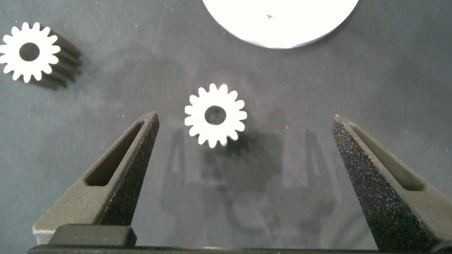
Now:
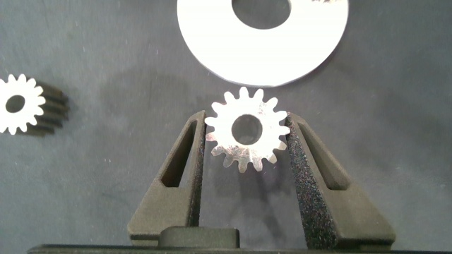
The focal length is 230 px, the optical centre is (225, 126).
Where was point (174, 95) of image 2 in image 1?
[188, 53]
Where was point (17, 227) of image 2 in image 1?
[32, 177]
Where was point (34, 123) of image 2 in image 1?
[49, 71]
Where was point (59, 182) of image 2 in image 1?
[72, 135]
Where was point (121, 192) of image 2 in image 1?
hidden
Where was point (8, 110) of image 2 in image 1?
[22, 58]
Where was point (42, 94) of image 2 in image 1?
[56, 43]
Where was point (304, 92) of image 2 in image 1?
[318, 54]
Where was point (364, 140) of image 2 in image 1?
[375, 104]
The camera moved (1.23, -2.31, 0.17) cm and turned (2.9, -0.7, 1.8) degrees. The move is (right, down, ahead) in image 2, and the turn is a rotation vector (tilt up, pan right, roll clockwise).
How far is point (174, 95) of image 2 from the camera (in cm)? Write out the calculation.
In image 1: (188, 53)
Lens distortion: small
With the camera's turn undone = (188, 53) rotated by (-2.9, 0.7, -1.8) degrees = (189, 67)
Disparity in y = 67 - 95 = -28 px
Pixels from centre = 67 - 126 = -59 px
Depth = (focal length · move down - pixels from centre · move ahead) / disparity = (230 · (-2.31) - (-59) · 0.17) / (-28) = (-531.3 - (-10.03)) / (-28) = -521.27 / (-28) = 18.6 cm
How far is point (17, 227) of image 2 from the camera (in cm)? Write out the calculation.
In image 1: (32, 177)
Lens distortion: small
With the camera's turn undone = (32, 177) rotated by (-2.9, 0.7, -1.8) degrees = (36, 195)
Disparity in y = 195 - 227 = -32 px
Pixels from centre = 195 - 126 = 69 px
Depth = (focal length · move down - pixels from centre · move ahead) / disparity = (230 · (-2.31) - 69 · 0.17) / (-32) = (-531.3 - 11.73) / (-32) = -543.03 / (-32) = 17.0 cm
